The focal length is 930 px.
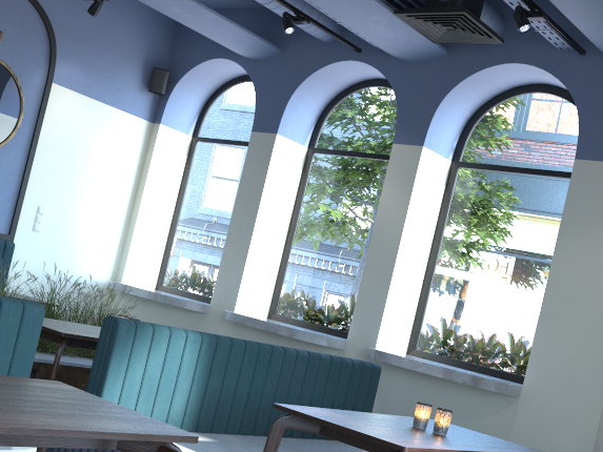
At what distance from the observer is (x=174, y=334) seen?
444 centimetres

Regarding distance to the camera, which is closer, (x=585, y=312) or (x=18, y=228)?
(x=585, y=312)

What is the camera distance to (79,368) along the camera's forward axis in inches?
247

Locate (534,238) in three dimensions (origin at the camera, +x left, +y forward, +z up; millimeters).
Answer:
(-1831, 7385, -98)

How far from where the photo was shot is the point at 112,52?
921cm

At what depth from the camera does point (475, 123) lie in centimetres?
792

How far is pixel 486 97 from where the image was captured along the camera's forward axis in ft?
25.7

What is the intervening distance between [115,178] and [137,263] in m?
0.91

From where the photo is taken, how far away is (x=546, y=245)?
7308 millimetres

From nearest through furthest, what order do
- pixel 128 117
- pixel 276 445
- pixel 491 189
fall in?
pixel 276 445 < pixel 491 189 < pixel 128 117

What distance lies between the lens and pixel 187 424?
4588 millimetres

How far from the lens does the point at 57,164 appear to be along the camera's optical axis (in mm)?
8878

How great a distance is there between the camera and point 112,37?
9.19 metres

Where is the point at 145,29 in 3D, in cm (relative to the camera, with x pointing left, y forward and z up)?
(157, 950, 197)

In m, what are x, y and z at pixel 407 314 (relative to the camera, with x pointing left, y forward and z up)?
(-0.89, 7.77, -0.74)

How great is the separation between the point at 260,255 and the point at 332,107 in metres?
1.57

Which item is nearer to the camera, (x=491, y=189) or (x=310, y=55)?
(x=491, y=189)

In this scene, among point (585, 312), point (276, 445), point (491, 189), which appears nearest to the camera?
point (276, 445)

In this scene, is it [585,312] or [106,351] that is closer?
[106,351]

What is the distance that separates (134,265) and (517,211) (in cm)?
407

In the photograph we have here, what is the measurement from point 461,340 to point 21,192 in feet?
13.8

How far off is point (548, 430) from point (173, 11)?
15.0ft

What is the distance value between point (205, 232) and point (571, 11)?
187 inches
